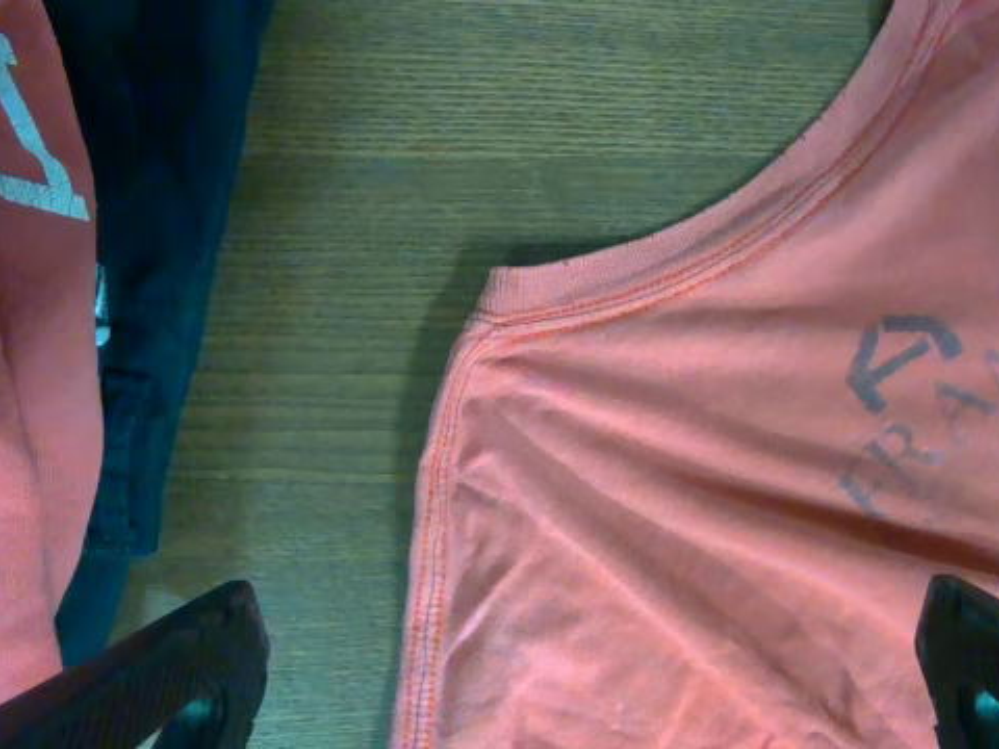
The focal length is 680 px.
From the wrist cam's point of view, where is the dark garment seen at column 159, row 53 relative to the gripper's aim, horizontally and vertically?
Left 4.3 inches, up 2.8 inches
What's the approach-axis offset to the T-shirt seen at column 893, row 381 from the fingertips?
Approx. 5.4 inches
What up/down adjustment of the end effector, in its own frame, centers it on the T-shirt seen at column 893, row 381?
Down 1.3 inches
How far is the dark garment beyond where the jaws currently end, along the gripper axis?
Approx. 4.6 inches
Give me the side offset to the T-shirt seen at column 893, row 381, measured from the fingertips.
Right 4.1 inches
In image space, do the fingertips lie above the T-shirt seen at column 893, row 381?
No
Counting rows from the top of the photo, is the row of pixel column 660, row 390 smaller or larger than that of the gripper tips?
Smaller
